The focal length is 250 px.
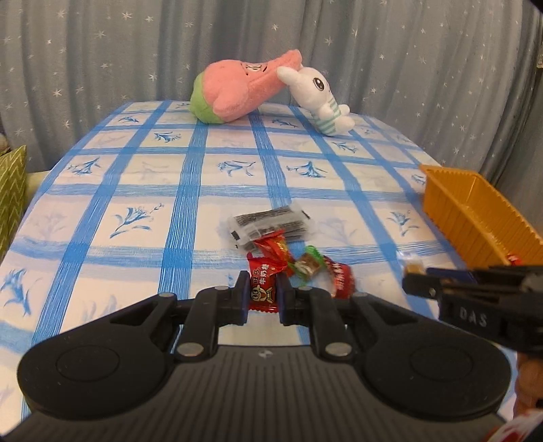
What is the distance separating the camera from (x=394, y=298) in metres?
0.220

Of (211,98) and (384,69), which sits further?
(384,69)

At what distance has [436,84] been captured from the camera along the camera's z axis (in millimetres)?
692

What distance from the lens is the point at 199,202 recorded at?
0.957 feet

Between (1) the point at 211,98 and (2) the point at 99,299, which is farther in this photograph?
(1) the point at 211,98

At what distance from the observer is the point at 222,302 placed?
3.79 inches

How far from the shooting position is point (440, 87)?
75.3cm

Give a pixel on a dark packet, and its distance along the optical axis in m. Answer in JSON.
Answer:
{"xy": [268, 224], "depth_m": 0.249}

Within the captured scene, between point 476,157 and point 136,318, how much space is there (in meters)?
1.340

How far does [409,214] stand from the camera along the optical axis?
335mm

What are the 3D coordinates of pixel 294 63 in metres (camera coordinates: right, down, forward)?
(0.058, -0.299, 0.434)

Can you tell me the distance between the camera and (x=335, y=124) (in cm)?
47.6

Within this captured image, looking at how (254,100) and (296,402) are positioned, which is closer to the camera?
(296,402)

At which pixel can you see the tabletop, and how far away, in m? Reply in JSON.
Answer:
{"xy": [136, 190], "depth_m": 0.293}

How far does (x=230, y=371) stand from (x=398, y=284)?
23.8 centimetres

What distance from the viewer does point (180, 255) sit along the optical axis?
23.1cm

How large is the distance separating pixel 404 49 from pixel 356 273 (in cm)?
81.9

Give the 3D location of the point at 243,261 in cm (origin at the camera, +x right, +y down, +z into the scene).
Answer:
(-2.0, 4.4, 23.6)

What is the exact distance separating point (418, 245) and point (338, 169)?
0.180 m

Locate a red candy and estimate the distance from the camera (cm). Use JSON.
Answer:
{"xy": [263, 282], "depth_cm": 13.9}
